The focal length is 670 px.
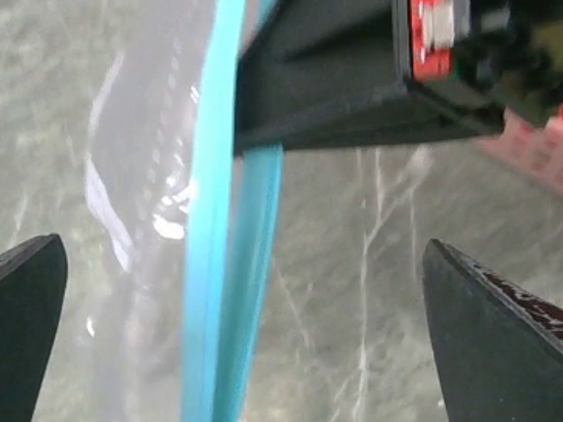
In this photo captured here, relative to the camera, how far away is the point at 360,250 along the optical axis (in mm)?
413

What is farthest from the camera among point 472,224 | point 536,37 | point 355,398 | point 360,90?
point 472,224

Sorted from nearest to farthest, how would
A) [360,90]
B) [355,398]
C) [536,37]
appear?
[536,37], [360,90], [355,398]

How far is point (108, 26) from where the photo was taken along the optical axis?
0.49m

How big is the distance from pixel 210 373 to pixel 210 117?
0.07 meters

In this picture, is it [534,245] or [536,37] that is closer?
[536,37]

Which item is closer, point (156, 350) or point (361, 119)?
point (361, 119)

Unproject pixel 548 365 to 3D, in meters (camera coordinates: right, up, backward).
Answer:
(0.033, -0.019, -0.084)

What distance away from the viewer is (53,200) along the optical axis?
447 millimetres

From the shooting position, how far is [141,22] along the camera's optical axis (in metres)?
0.48

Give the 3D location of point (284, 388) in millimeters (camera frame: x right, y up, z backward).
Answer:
(2, -102, -389)

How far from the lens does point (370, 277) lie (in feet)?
1.33

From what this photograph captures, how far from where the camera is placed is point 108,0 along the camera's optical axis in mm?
501

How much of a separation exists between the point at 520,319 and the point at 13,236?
1.328ft

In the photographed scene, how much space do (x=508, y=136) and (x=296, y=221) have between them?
0.14 meters

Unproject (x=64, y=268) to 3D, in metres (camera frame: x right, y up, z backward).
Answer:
(-0.050, -0.013, -0.152)

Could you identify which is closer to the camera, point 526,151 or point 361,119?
point 361,119

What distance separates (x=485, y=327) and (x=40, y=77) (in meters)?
0.45

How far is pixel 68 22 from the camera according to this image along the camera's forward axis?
0.50m

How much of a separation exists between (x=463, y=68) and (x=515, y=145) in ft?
0.91

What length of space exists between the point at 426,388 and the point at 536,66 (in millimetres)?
266

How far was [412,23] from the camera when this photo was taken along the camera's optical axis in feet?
0.45

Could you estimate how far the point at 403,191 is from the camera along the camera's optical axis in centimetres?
42.3
